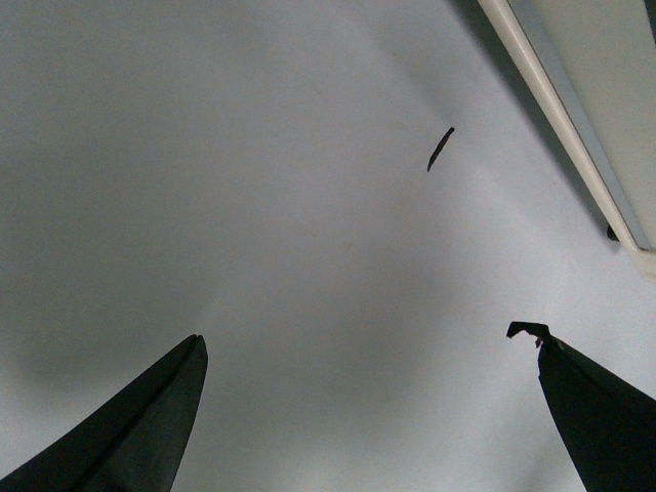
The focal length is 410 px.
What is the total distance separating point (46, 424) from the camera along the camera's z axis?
0.340 feet

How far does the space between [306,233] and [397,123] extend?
5.2 centimetres

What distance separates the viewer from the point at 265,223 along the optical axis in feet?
0.418

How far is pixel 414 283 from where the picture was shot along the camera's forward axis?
17.0cm

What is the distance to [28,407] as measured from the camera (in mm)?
101

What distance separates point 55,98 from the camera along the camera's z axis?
0.092 meters

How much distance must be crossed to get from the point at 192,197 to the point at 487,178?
0.425 feet

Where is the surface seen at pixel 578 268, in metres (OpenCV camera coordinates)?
(0.151, 0.010, 0.244)

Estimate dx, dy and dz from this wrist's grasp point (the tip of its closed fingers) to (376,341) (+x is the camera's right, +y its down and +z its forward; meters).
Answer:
(0.011, 0.015, 0.063)

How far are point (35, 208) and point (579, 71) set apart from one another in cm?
16.9

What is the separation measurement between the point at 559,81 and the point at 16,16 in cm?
15.9

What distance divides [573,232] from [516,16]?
0.149m

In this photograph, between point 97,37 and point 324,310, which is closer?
point 97,37

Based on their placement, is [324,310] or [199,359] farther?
[324,310]

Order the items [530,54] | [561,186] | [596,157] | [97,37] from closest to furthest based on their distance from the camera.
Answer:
[97,37]
[530,54]
[596,157]
[561,186]

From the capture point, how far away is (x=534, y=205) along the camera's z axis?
205 millimetres

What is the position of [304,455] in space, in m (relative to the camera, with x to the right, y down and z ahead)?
(-0.009, 0.078, 0.156)

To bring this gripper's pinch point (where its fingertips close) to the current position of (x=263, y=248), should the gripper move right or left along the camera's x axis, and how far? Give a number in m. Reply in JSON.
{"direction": "left", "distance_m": 0.029}

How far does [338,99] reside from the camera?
132 millimetres

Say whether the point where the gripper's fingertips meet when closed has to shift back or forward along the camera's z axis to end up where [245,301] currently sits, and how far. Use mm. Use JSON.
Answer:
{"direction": "forward", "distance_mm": 27}

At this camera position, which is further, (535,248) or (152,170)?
(535,248)

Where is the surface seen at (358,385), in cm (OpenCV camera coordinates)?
(1.2, 5.4, 16.4)

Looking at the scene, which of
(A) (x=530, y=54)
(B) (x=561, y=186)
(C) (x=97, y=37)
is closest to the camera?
(C) (x=97, y=37)

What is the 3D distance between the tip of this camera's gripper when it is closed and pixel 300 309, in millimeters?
43

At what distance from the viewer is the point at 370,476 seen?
0.180 m

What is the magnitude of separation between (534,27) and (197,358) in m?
0.140

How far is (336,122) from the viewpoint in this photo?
13.3 cm
